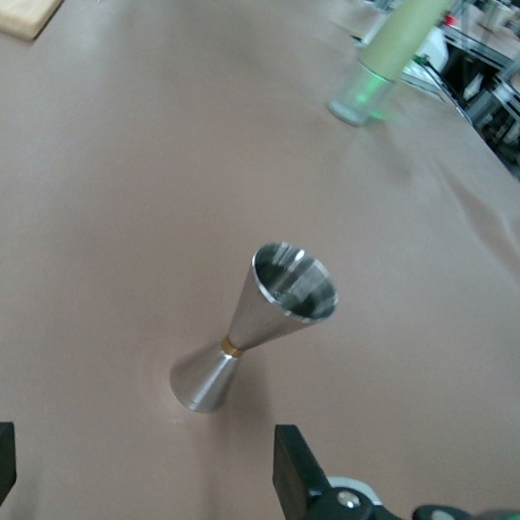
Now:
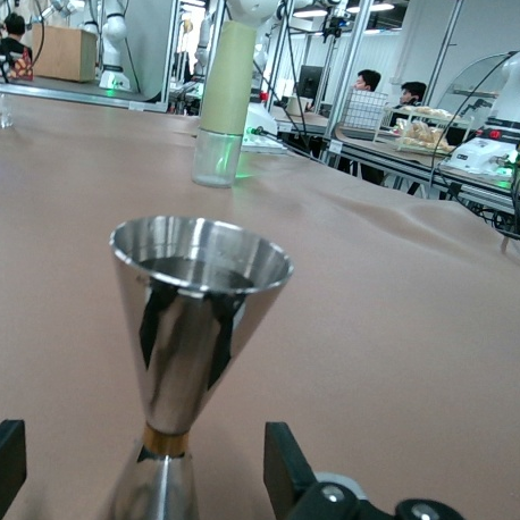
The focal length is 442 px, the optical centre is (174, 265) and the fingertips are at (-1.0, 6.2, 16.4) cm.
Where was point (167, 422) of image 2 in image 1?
[238, 341]
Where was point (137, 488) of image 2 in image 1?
[205, 361]
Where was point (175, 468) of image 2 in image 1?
[231, 362]
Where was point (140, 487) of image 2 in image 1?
[207, 361]
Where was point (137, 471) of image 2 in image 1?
[213, 354]
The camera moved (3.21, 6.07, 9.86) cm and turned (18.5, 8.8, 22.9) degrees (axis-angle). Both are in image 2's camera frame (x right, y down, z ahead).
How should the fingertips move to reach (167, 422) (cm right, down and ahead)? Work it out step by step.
Same point in image 1: (238, 341)
Lens distortion: small
With the camera's turn undone = (238, 341) rotated by (-18.5, -8.8, -22.9) degrees = (231, 474)
Parallax in x = 231 − 167 = 64 px
Pixels from centre = 231 − 174 = 57 px
Depth = (focal length × move right − pixels from centre × move ahead) / parallax = (442 × 3.21 − 57 × 9.86) / 64 = (1418.82 − 562.02) / 64 = 856.8 / 64 = 13.4 cm
Right of the camera = (x − centre x) × depth / focal length = (167 − 174) × 13.4 / 442 = -0.2 cm
Down from the camera = (y − centre y) × depth / focal length = (422 − 265) × 13.4 / 442 = 4.8 cm
From the fingertips = (right, down, depth) − fingertips = (-0.2, 4.8, 13.4) − (-1.0, 6.2, 16.4) = (0.8, -1.4, -3.0) cm
Would closing now pinch that exact spot? maybe
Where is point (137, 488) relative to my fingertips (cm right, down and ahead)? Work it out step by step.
Same point in image 1: (205, 361)
Lens distortion: small
With the camera's turn undone = (205, 361) rotated by (-18.5, -8.8, -22.9) degrees = (208, 514)
Parallax in x = 208 − 137 = 71 px
Pixels from centre = 208 − 174 = 34 px
Depth = (focal length × move right − pixels from centre × move ahead) / parallax = (442 × 3.21 − 34 × 9.86) / 71 = (1418.82 − 335.24) / 71 = 1083.58 / 71 = 15.3 cm
Right of the camera = (x − centre x) × depth / focal length = (137 − 174) × 15.3 / 442 = -1.3 cm
Down from the camera = (y − centre y) × depth / focal length = (488 − 265) × 15.3 / 442 = 7.7 cm
From the fingertips = (right, down, depth) − fingertips = (-1.3, 7.7, 15.3) − (-1.0, 6.2, 16.4) = (-0.3, 1.5, -1.1) cm
Would closing now pinch that exact spot? maybe
